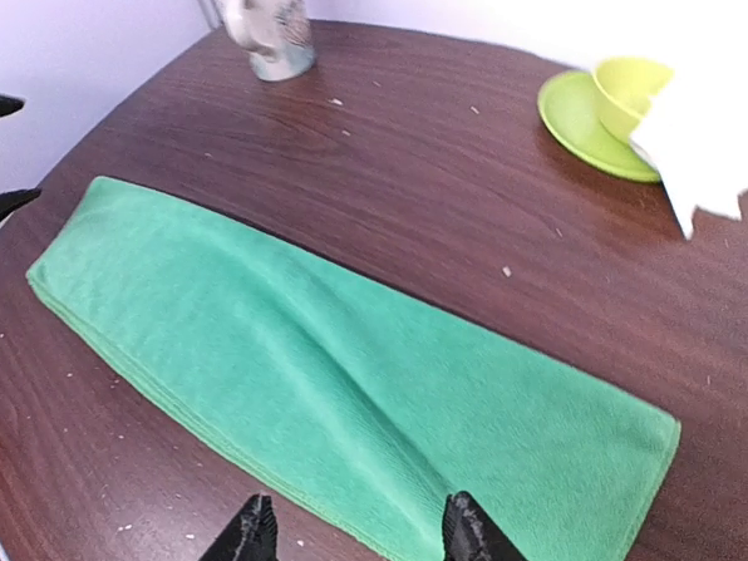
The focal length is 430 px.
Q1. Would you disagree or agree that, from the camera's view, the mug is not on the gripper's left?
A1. Disagree

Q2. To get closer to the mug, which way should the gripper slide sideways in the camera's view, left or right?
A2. Left

